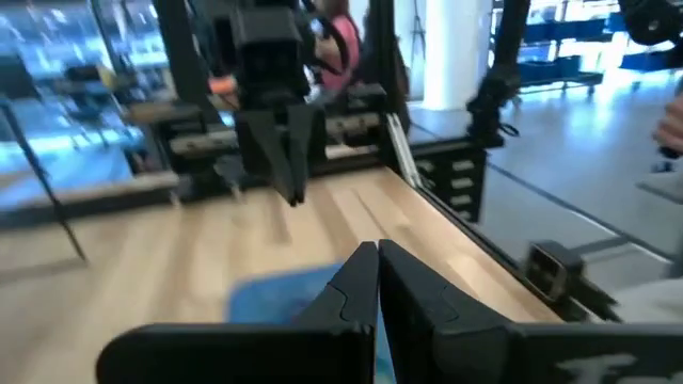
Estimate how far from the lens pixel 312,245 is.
0.48 metres from the camera.
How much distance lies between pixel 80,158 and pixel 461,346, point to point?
About 4.33 metres apart.
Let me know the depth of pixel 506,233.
It's 2.03 metres away.
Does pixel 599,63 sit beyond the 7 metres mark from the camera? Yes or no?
No
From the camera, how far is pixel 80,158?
The depth is 3.43 metres.
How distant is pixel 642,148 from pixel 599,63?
It's about 1.97 metres.
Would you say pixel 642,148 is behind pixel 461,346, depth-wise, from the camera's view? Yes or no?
Yes
